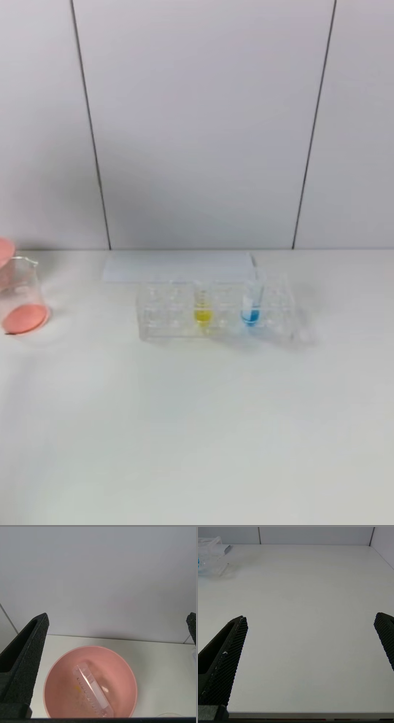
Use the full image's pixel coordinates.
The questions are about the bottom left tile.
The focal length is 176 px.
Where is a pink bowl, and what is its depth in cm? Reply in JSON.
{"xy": [117, 673], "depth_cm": 33.3}
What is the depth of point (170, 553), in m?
0.24
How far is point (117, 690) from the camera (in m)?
0.33
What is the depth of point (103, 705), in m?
0.31
